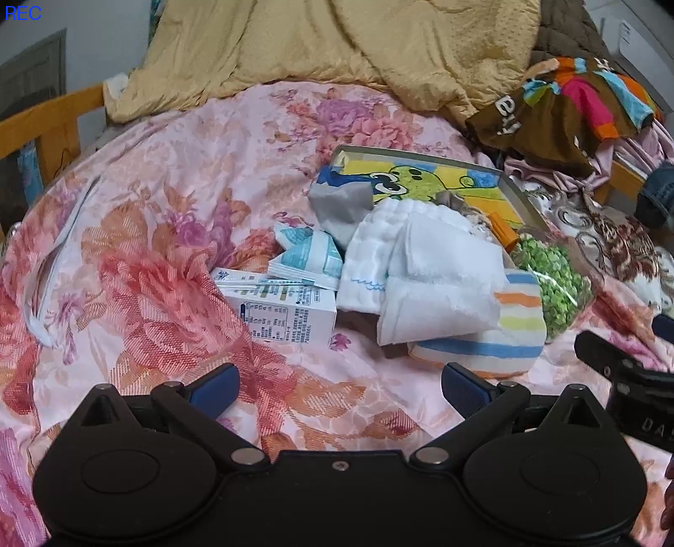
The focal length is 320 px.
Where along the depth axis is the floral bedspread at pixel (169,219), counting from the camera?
About 30.0 centimetres

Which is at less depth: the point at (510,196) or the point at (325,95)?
The point at (510,196)

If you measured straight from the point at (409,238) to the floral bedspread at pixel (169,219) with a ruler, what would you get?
About 25.1 centimetres

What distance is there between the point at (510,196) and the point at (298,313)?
About 51.7 centimetres

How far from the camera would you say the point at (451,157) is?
About 64.9 centimetres

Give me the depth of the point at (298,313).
About 24.4 centimetres

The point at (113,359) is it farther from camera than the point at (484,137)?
No

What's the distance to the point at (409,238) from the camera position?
About 23.7 centimetres

